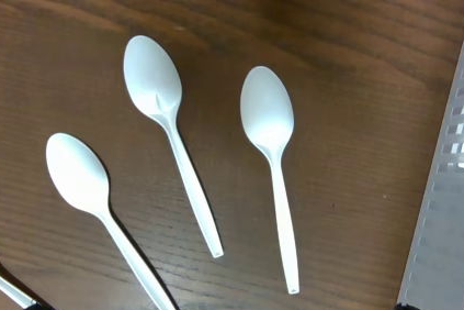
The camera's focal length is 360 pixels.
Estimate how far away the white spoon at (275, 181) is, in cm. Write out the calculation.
True span ≈ 16.9 cm
Opposite edges: (261, 66), (289, 291)
Span in the image = √((289 − 261)² + (291 − 66)²) = 227 px
Depth = focal length × true span ÷ span in the image = 360 × 16.9 ÷ 227 = 26.8 cm
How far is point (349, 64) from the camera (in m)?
0.26
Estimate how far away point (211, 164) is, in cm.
26.3
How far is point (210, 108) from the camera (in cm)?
25.9
